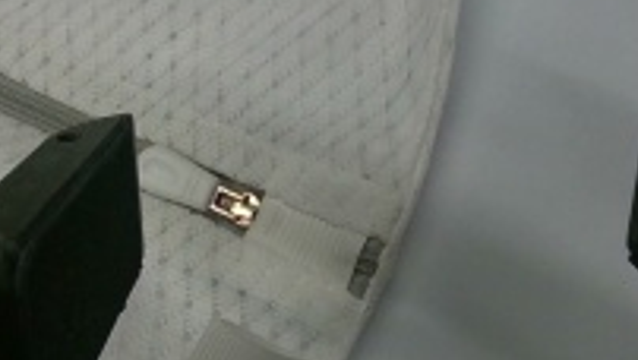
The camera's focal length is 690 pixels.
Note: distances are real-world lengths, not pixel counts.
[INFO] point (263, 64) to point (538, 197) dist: 71 mm.
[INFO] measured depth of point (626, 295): 150 mm.
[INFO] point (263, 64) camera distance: 166 mm.
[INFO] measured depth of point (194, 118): 168 mm.
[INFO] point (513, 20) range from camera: 160 mm.
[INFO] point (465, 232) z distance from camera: 157 mm.
